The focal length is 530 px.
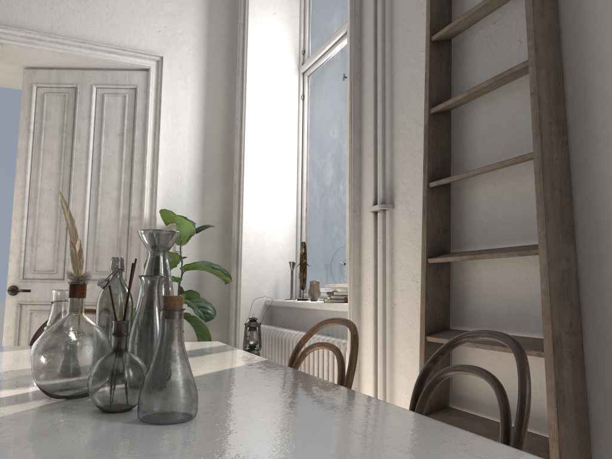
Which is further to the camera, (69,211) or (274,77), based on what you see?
(274,77)

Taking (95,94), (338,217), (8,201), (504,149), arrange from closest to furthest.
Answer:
(504,149) < (338,217) < (95,94) < (8,201)

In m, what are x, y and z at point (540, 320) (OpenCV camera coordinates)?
(0.65, 0.24, 1.46)

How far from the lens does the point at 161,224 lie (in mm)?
4281

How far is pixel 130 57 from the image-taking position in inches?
169

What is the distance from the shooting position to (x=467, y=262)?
1.75 metres

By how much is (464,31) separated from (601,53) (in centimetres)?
59

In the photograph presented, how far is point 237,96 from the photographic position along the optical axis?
4371 millimetres

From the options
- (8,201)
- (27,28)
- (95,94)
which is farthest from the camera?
(8,201)

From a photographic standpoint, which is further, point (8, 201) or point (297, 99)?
point (8, 201)

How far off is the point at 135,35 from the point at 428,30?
3229 millimetres

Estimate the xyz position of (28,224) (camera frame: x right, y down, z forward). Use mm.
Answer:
(-2218, -77, 4244)

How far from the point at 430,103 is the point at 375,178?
0.50 m

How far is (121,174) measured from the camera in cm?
429

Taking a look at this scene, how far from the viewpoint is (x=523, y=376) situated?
3.46 ft

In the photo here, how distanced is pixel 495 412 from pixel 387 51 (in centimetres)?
152

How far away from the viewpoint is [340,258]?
3.70 meters

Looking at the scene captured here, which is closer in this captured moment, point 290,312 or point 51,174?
point 290,312

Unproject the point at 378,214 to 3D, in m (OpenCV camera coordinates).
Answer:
(0.31, -0.08, 2.28)

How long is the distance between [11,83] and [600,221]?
4.99 meters

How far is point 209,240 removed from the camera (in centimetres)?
442

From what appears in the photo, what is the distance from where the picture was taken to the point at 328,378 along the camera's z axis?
9.41 ft

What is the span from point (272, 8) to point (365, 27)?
7.38 ft
